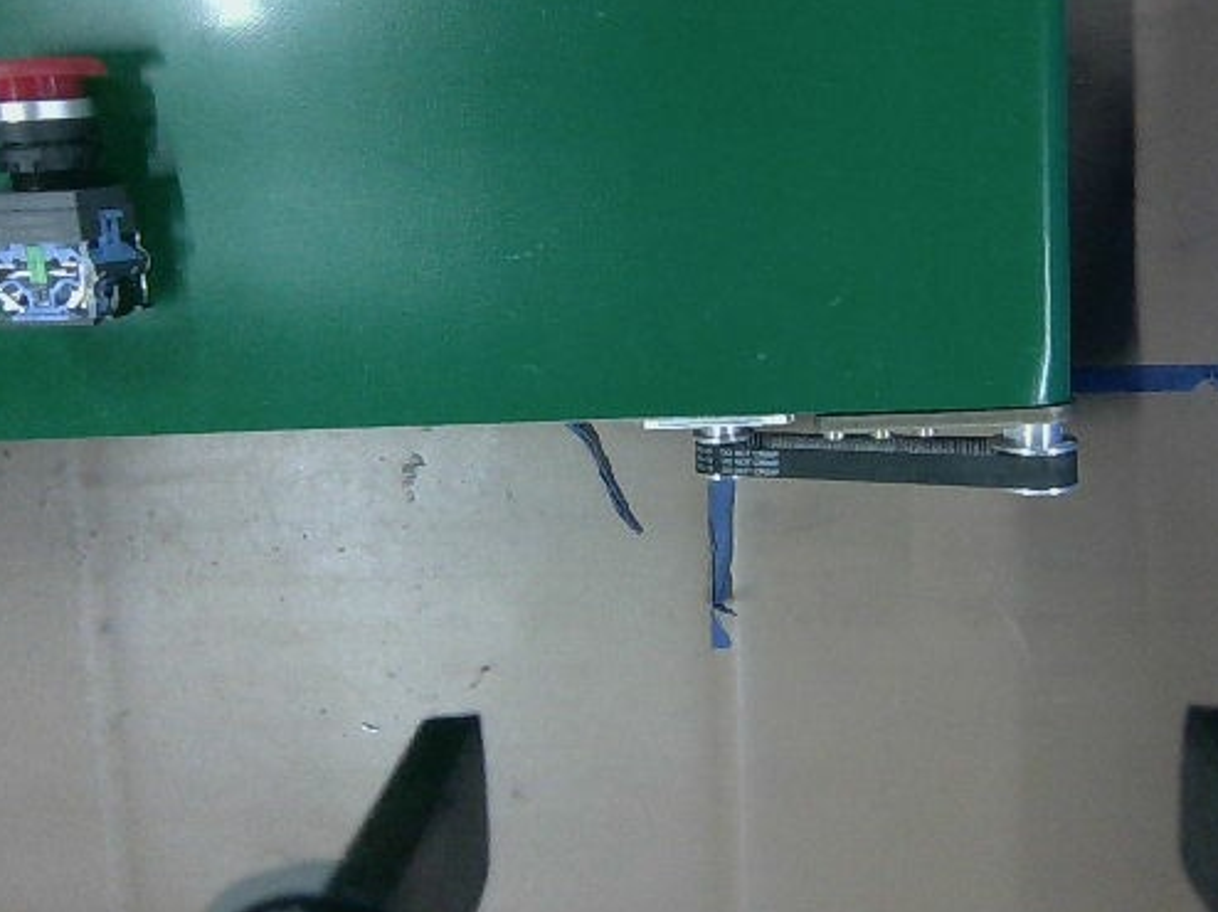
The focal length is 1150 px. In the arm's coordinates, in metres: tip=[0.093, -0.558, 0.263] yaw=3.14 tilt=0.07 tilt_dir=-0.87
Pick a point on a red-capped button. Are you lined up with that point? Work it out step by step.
Red-capped button: pixel (11, 80)
Spot straight below the gripper: (810, 466)
Offset right in the picture ≈ -0.235 m
Offset up in the picture ≈ 0.125 m
Picture right, in the arm's axes = (cos(yaw), sin(yaw)) = (cos(3.14), sin(3.14)) = (-1.000, 0.002)
Picture up, in the arm's axes = (-sin(yaw), cos(yaw)) = (-0.002, -1.000)
Move = offset right × picture right + offset up × picture up = -0.235 × (-1.000, 0.002) + 0.125 × (-0.002, -1.000) = (0.235, -0.125) m
Target = tip + move = (0.093, -0.558) + (0.235, -0.125) = (0.328, -0.683) m
Distance to move = √(0.235² + (-0.125)²) = 0.266 m
Lined up (within 0.02 m)? 0.266 ≥ 0.02, so no
